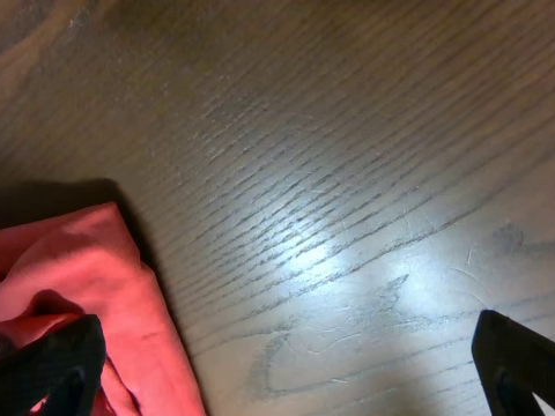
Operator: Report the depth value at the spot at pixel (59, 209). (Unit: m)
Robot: 0.196 metres
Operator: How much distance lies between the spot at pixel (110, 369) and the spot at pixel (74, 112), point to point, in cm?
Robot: 15.1 centimetres
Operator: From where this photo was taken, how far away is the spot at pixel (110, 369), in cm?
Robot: 22.7 centimetres
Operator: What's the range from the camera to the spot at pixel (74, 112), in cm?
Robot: 17.2 centimetres
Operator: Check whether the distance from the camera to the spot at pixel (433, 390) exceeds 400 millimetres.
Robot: no
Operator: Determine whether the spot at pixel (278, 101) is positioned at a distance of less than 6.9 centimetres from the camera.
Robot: no
